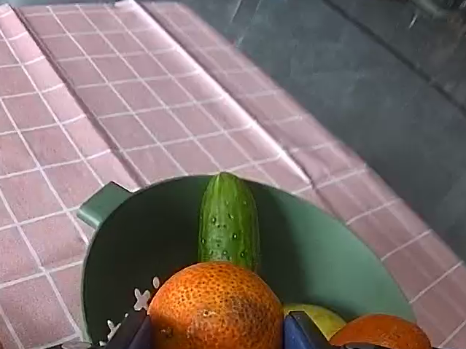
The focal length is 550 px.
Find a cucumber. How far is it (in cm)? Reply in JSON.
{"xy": [230, 236], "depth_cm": 30.6}
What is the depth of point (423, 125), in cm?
174.9
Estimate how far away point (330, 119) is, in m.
1.517
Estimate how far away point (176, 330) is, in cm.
14.2
